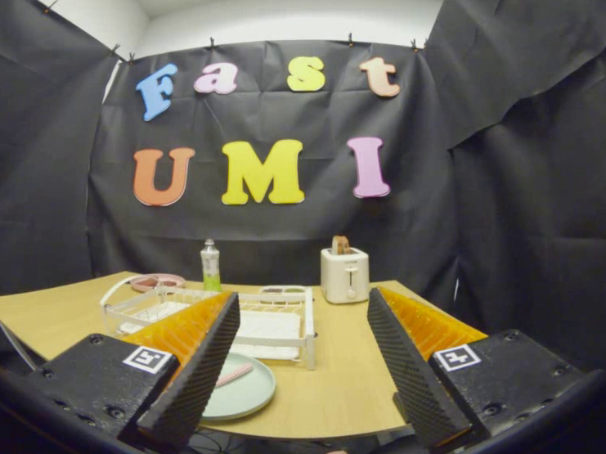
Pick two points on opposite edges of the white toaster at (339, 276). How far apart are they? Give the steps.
Real size ≈ 13.6 cm
Edges: (320, 276), (368, 276)
Size in pixels = 368 - 320 = 48 px
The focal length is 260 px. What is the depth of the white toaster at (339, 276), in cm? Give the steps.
Distance = focal length · real size / size in pixels = 260 · 13.6 / 48 = 73.7 cm
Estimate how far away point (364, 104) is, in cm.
121.1
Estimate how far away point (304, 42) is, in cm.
128.4
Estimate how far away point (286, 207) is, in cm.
111.7
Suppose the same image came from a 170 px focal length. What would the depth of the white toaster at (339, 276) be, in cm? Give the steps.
Distance = focal length · real size / size in pixels = 170 · 13.6 / 48 = 48.2 cm
